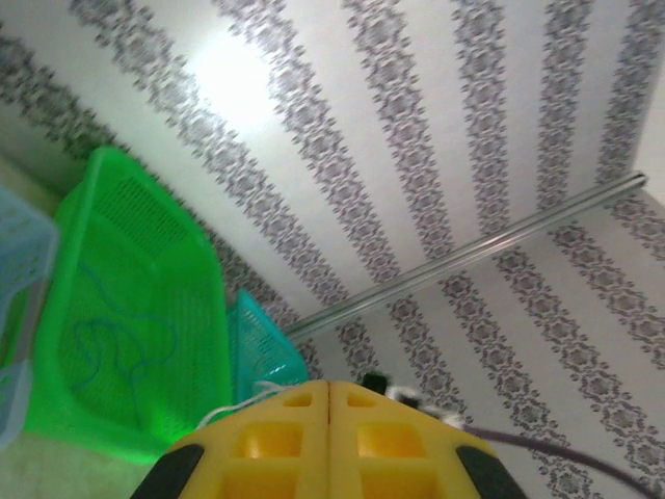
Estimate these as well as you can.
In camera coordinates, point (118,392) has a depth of 476 mm.
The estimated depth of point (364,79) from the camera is 573 mm.
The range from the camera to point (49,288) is 346 mm.
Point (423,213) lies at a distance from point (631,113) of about 432 mm.
